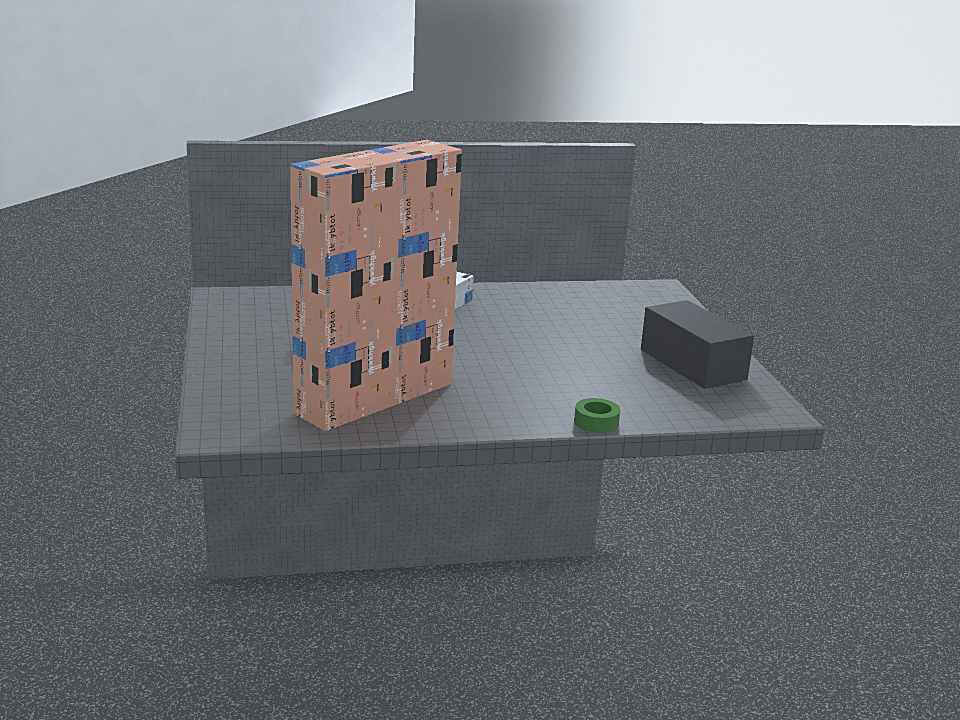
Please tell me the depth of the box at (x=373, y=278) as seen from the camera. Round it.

~1.3 m

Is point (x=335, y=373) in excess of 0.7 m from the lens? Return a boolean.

true

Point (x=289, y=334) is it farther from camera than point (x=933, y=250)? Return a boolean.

false

